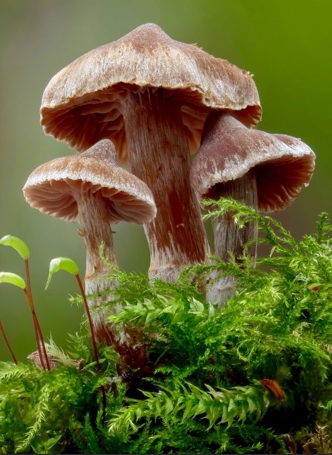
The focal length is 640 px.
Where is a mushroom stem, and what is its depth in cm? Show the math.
Pixel: (165, 182)
Edge pixels: (148, 88), (175, 279)
Apparent span = sqrt((175 - 148)^2 + (279 - 88)^2) = 193 px
Actual span ≈ 2.1 cm
Depth = focal length * actual span / apparent span = 640 * 2.1 / 193 = 7.0 cm
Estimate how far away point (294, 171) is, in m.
0.07
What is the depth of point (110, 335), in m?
0.06
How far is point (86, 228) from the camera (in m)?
0.06
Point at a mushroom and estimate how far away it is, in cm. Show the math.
Pixel: (151, 124)
Edge pixels: (122, 37), (199, 260)
Apparent span = sqrt((199 - 122)^2 + (260 - 37)^2) = 236 px
Actual span ≈ 2.5 cm
Depth = focal length * actual span / apparent span = 640 * 2.5 / 236 = 6.8 cm
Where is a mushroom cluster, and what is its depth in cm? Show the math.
Pixel: (157, 149)
Edge pixels: (41, 119), (300, 187)
Apparent span = sqrt((300 - 41)^2 + (187 - 119)^2) = 268 px
Actual span ≈ 2.7 cm
Depth = focal length * actual span / apparent span = 640 * 2.7 / 268 = 6.4 cm
